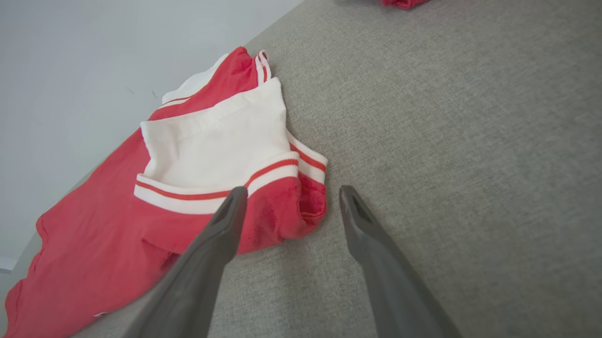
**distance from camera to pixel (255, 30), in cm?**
approximately 46.9cm

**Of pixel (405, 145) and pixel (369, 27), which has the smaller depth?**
pixel (405, 145)

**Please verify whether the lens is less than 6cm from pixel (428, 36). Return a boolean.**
false

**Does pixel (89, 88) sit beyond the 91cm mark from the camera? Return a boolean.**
false

